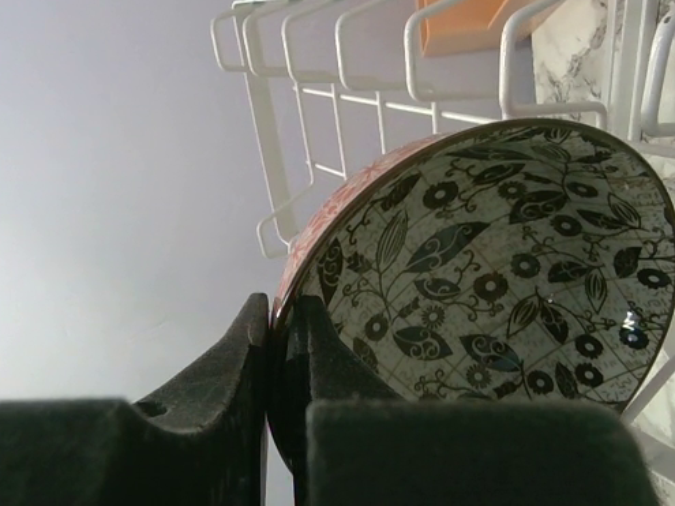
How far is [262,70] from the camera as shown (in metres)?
0.299

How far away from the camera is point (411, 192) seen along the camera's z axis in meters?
0.162

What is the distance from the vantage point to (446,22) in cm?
42.3

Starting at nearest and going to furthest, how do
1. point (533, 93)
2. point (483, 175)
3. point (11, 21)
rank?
point (483, 175) → point (533, 93) → point (11, 21)

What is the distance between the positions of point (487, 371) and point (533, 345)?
0.018 meters

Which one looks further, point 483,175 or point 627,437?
point 483,175

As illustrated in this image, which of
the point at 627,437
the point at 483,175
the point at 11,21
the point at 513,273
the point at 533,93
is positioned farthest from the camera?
the point at 11,21

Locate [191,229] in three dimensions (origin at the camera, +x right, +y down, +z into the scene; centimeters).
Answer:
(-15.3, -2.4, 55.6)

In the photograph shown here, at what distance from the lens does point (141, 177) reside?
551mm

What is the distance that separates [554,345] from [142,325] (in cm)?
49.0

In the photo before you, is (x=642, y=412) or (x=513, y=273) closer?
(x=513, y=273)

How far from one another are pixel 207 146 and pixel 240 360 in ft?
1.564

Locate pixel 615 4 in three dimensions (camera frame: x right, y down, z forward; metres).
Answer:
(0.148, -0.133, 0.288)

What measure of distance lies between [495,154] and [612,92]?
19.4 centimetres

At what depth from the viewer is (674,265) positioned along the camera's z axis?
16.8cm

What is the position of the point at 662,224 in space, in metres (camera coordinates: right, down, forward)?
(0.097, -0.009, 0.164)

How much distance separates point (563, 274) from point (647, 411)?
0.563 feet

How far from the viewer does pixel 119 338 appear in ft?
1.915

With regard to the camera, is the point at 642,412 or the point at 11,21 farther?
the point at 11,21

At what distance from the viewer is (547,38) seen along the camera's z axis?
1.350ft

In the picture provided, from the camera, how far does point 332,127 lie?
0.526 metres

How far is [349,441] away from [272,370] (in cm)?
8.6

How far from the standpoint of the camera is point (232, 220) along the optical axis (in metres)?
0.550
